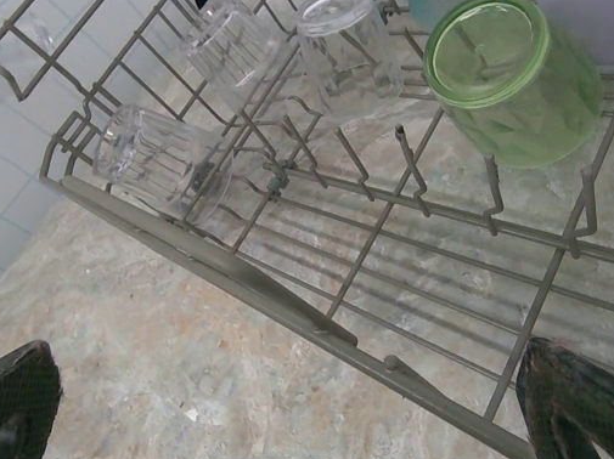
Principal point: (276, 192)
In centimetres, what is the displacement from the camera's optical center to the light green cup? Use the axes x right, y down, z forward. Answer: (11.7, -5.2, 23.0)
